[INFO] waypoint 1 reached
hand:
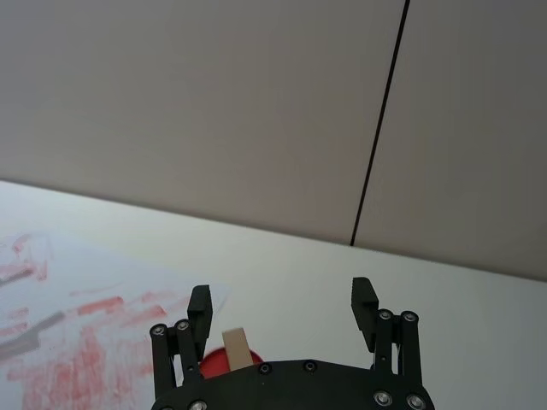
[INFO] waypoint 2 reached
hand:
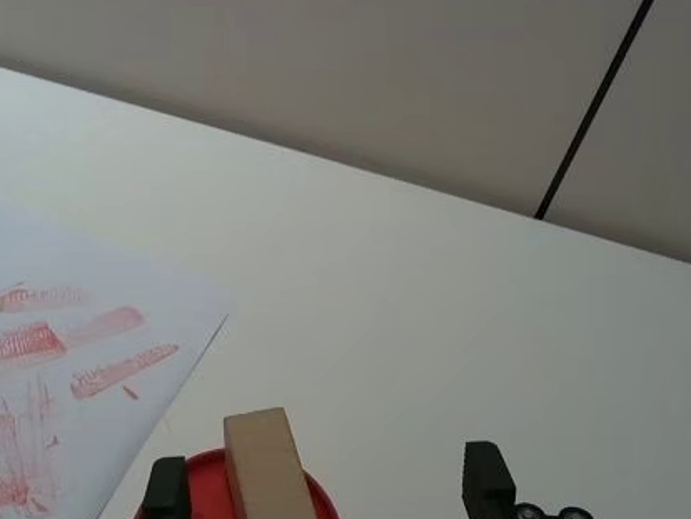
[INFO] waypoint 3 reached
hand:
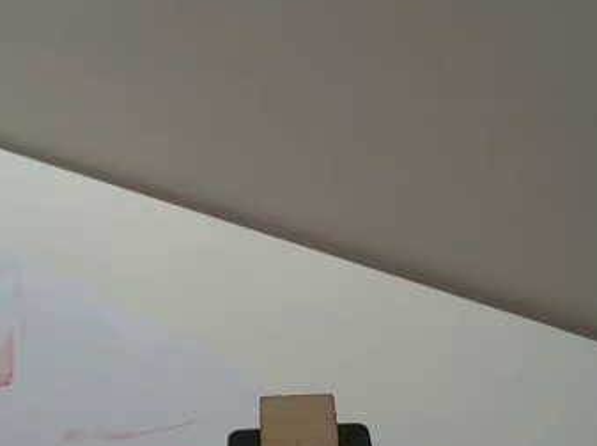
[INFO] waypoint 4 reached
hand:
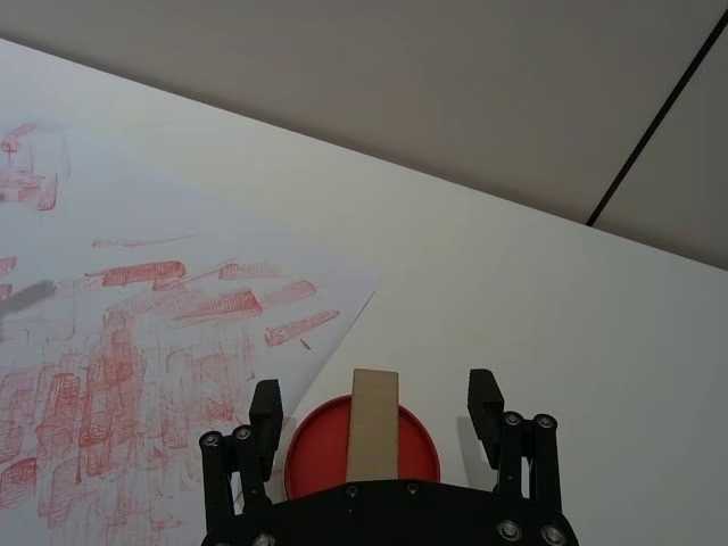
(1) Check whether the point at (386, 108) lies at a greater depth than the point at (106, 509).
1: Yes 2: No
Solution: 1
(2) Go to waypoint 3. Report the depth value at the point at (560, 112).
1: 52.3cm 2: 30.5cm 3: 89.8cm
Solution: 2
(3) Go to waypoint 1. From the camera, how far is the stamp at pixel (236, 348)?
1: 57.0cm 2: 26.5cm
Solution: 2
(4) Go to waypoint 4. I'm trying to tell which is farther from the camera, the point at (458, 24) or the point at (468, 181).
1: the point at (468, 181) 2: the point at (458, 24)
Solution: 1
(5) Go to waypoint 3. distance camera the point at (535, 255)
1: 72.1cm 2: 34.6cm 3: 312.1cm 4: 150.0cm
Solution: 2
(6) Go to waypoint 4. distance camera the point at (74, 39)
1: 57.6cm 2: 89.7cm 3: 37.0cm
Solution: 3
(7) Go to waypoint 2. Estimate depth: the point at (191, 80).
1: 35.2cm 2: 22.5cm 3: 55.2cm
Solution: 1
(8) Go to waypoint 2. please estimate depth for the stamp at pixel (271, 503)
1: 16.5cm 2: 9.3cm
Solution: 1
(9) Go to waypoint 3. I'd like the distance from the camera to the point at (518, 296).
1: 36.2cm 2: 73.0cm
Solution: 1
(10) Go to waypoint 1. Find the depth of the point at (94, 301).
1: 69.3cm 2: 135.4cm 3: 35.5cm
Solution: 3
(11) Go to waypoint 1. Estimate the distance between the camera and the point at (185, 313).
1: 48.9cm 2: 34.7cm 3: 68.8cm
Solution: 2
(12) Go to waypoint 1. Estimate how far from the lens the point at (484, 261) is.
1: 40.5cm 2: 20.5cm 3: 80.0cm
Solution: 1
